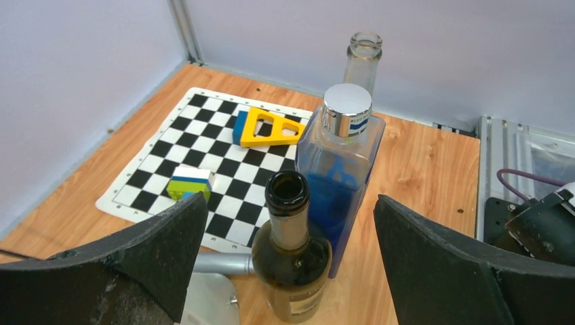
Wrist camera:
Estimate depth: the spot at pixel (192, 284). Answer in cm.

28.0

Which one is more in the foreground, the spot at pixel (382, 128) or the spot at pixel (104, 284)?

spot at pixel (104, 284)

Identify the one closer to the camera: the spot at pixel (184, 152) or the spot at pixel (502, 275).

spot at pixel (502, 275)

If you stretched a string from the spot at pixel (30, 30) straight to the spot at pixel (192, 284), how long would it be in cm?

48.3

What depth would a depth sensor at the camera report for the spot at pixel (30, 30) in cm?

45.3

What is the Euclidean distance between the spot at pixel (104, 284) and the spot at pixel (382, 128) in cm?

20.8

